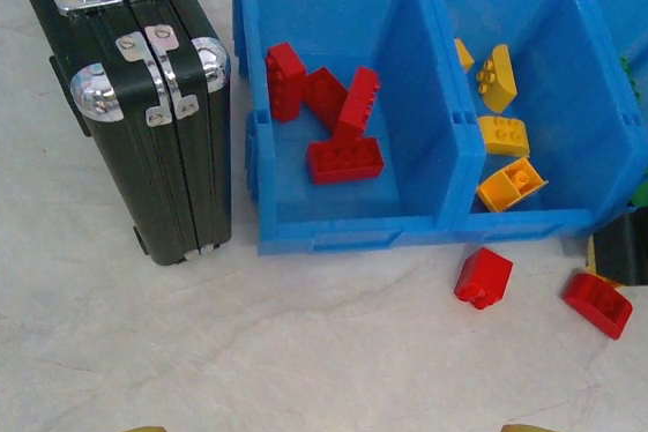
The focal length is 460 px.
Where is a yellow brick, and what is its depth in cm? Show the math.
Pixel: (506, 139)
Endpoints: (502, 153), (505, 118)
Span in the image = √((505 - 502)² + (153 - 118)²) = 35 px
Physical span ≈ 3.6 cm
Distance = focal length × physical span / span in the image = 460 × 3.6 / 35 = 47.3 cm
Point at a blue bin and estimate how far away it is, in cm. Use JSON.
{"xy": [575, 103], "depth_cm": 41.0}
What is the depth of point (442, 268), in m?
0.417
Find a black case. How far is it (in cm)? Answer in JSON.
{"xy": [142, 66], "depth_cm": 17.6}
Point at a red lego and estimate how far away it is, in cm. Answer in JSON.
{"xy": [598, 303], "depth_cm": 41.3}
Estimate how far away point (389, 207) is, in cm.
42.3
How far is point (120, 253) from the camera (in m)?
0.364
